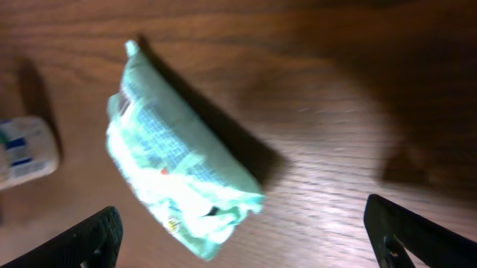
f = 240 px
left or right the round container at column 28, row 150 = left
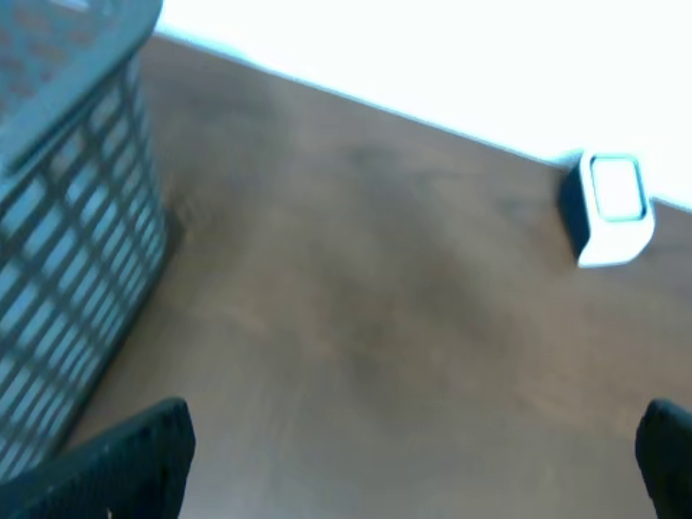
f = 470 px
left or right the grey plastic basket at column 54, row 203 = left
